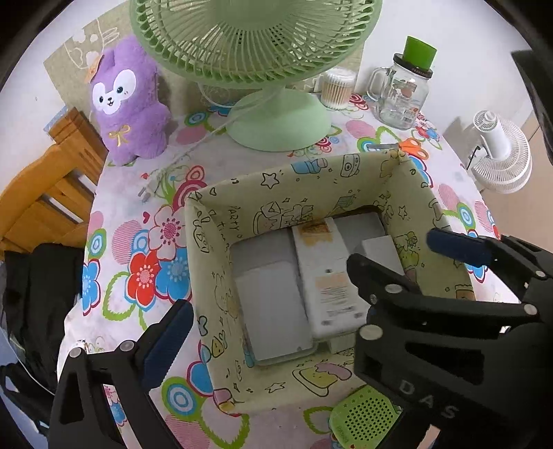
How far is point (135, 361) from where the picture was taken, in cm? About 6.1 centimeters.
Point (144, 225): more than 40 centimeters from the lens or not? No.
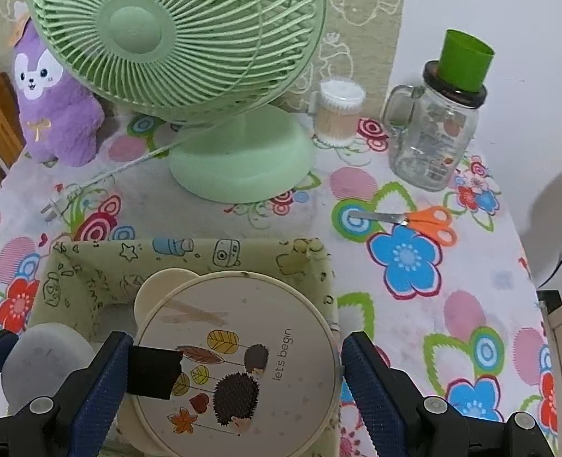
How far is point (77, 357) from where the picture was taken, in cm? About 11.7 centimeters.
Point (196, 385): more than 5 centimeters from the lens or not? Yes.
